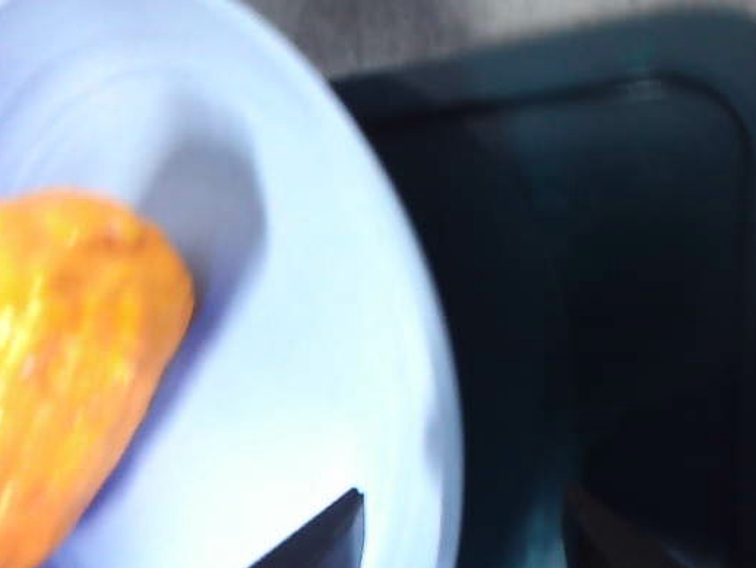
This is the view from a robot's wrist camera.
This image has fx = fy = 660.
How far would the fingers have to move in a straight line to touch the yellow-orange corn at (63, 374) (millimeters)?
90 mm

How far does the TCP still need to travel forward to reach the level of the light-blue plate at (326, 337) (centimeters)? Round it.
4 cm

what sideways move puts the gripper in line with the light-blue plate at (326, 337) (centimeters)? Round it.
3 cm to the left

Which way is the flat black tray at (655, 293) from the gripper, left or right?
right

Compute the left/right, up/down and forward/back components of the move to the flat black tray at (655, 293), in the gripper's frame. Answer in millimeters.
34 mm to the right, 38 mm up, 12 mm forward

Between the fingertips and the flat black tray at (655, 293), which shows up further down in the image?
the fingertips

